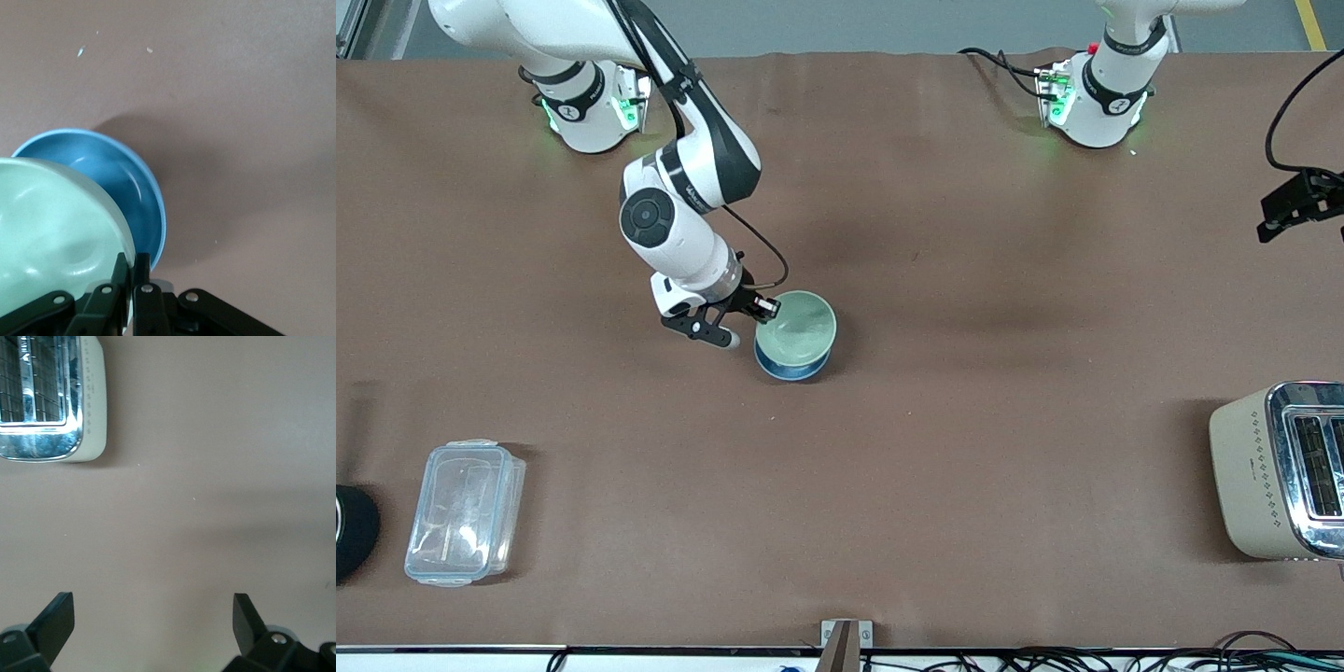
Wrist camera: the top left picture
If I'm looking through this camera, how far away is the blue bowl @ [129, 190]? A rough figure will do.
21 cm
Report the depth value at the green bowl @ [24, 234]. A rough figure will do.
18 cm
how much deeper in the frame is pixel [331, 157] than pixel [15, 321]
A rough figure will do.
11 cm
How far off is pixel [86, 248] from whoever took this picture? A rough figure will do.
18 cm
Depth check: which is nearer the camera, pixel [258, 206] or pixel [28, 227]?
Pixel [28, 227]
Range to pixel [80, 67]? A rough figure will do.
21 cm
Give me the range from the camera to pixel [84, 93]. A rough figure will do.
22 cm
